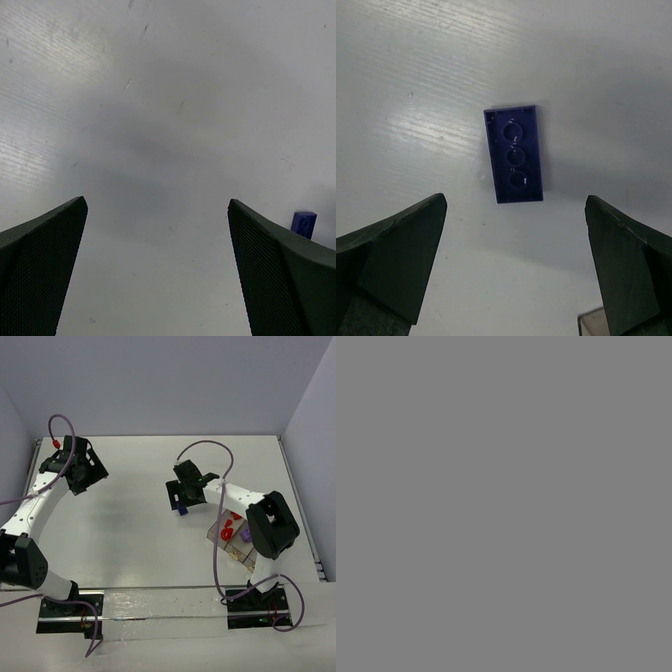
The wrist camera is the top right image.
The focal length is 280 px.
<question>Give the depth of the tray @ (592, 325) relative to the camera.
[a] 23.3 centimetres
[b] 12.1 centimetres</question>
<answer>[a]</answer>
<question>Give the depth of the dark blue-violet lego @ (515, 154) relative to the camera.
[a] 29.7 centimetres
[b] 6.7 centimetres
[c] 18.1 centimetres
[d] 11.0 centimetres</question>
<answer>[c]</answer>
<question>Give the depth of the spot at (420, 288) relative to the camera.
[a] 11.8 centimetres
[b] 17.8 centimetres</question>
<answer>[a]</answer>
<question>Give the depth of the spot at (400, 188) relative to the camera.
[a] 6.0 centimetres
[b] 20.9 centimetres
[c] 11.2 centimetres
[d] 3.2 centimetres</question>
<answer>[b]</answer>
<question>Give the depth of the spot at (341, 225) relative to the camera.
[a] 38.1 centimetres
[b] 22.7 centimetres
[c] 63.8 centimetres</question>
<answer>[b]</answer>
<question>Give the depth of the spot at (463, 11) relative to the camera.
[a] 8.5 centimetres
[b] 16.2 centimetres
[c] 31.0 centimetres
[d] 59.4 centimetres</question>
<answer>[b]</answer>
